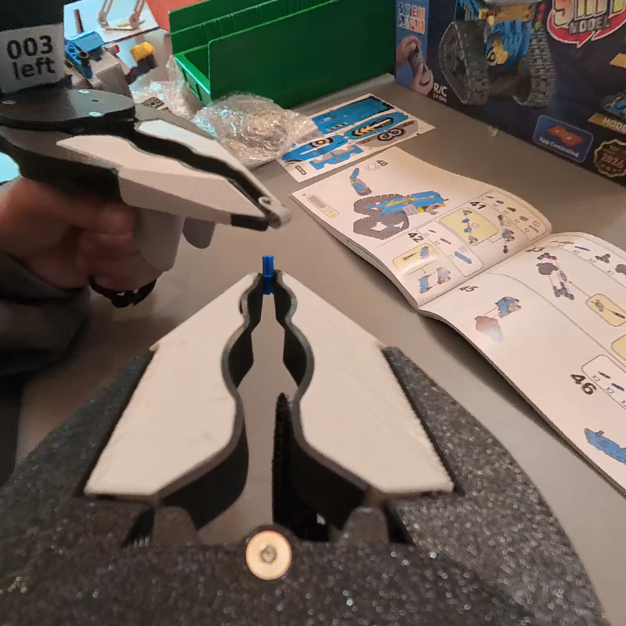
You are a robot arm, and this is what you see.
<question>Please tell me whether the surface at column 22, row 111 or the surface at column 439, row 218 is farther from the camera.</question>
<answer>The surface at column 439, row 218</answer>
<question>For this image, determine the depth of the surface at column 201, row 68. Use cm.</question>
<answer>57.9 cm</answer>
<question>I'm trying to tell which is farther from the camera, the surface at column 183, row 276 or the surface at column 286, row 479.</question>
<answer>The surface at column 183, row 276</answer>
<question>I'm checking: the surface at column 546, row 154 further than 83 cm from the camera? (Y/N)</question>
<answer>N</answer>
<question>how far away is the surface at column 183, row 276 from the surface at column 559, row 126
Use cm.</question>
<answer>35.7 cm</answer>
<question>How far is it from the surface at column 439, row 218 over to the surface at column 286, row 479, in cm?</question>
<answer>22.8 cm</answer>
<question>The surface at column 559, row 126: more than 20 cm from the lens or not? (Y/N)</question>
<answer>Y</answer>
